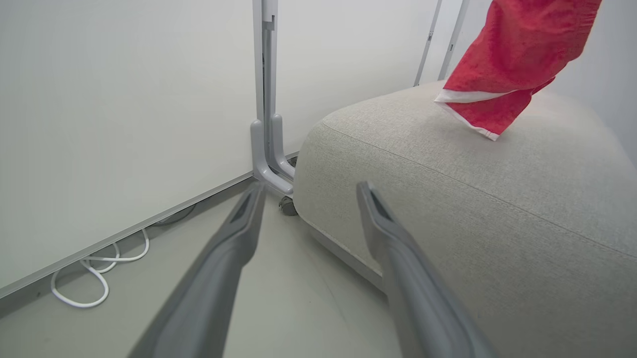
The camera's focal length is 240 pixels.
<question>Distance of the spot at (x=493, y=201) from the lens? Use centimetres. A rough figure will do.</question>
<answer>It's about 30 cm away.</answer>
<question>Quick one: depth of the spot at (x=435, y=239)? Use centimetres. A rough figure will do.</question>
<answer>Maybe 34 cm.</answer>
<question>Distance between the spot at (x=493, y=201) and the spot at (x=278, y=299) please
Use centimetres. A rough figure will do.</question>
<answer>Roughly 44 cm.</answer>
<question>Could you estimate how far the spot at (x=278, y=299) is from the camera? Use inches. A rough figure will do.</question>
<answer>Looks like 20 in.</answer>
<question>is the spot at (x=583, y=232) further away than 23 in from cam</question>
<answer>no</answer>
